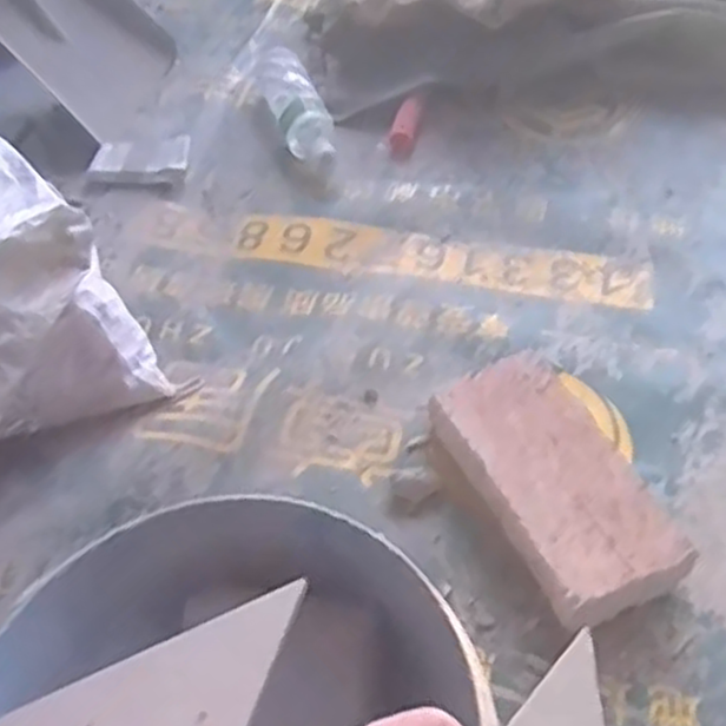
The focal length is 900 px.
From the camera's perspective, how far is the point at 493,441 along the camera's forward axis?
71.4 cm

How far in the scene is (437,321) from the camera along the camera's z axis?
0.86 meters

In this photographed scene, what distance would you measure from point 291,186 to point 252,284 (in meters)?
0.14

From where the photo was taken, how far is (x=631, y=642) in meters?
0.67

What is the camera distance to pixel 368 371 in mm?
830

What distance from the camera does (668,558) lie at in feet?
2.14

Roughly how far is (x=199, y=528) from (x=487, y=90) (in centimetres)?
70.3

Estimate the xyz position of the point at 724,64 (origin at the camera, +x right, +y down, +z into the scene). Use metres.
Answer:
(0.422, -0.349, 1.031)

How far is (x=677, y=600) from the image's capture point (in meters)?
0.69

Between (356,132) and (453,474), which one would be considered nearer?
(453,474)

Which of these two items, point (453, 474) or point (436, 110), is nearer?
point (453, 474)

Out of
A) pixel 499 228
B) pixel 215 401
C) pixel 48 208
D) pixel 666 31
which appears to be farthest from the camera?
pixel 666 31

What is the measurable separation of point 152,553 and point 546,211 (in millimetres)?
622

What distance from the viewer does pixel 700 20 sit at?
40.61 inches

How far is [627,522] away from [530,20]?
612 mm

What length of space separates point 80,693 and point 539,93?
0.83m

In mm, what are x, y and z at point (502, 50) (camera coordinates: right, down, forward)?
(161, -360, 1013)

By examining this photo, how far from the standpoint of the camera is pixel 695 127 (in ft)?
3.35

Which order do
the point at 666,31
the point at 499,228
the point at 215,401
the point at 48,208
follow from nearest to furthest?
the point at 48,208
the point at 215,401
the point at 499,228
the point at 666,31

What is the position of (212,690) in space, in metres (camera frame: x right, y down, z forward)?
(-0.067, 0.144, 0.412)

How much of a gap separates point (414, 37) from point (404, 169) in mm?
171

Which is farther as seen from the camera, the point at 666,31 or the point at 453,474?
the point at 666,31

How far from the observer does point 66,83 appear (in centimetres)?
105.6
